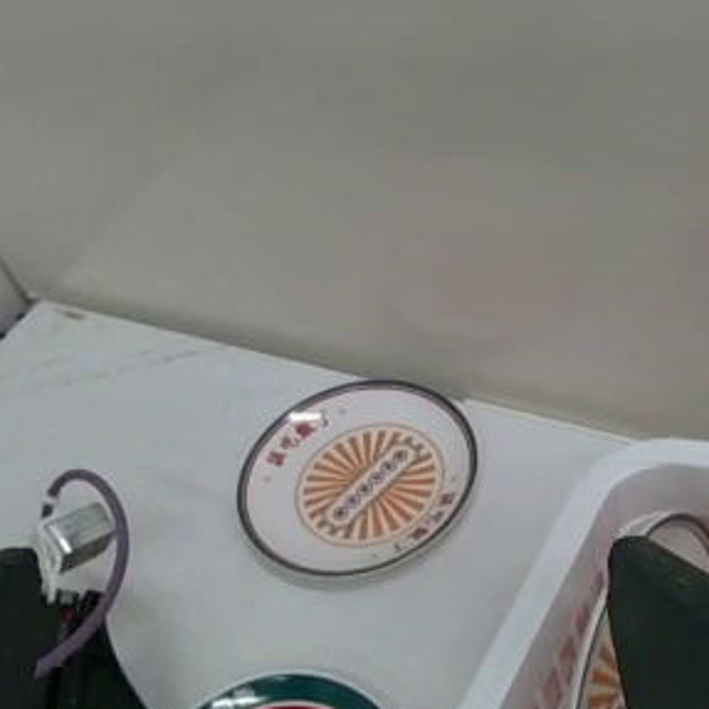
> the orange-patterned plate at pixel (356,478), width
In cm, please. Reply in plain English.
The physical width of the orange-patterned plate at pixel (356,478) comes out to 17.5 cm.
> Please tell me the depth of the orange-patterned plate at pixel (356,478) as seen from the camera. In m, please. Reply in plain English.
From where the picture was taken, the orange-patterned plate at pixel (356,478) is about 0.717 m away.
